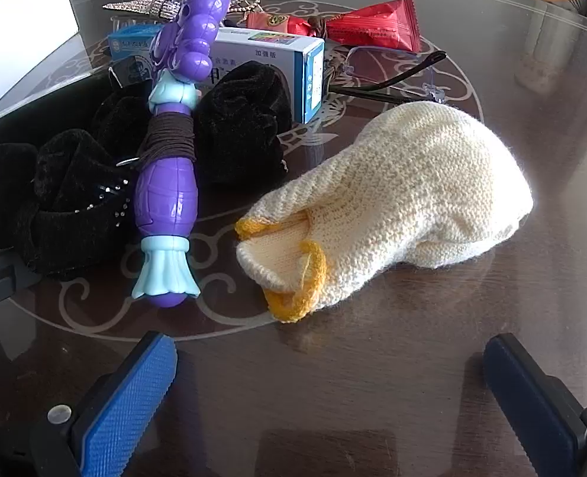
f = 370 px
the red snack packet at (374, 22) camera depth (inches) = 8.3
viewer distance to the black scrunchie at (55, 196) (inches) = 4.5
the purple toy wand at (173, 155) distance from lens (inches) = 4.6
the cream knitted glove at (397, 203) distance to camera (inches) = 4.0
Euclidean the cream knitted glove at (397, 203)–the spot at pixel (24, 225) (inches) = 5.2
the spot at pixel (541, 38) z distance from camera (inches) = 10.2
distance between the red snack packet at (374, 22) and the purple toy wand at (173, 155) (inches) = 6.9
